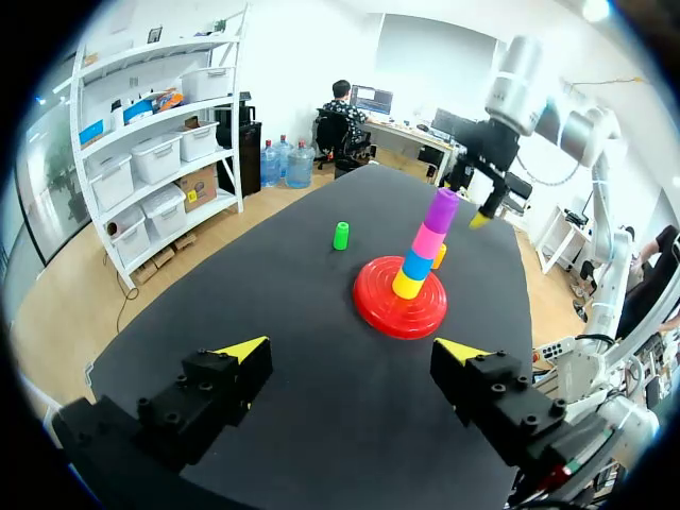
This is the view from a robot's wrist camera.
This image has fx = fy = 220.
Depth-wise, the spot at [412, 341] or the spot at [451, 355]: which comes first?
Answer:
The spot at [451, 355]
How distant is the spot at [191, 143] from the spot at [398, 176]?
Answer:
Roughly 126.6 cm
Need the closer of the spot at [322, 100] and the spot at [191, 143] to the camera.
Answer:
The spot at [191, 143]
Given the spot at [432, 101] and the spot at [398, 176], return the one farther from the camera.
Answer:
The spot at [432, 101]
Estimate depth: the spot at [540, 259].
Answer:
Roughly 195.9 cm
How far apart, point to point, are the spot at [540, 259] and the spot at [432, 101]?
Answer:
Roughly 237.9 cm
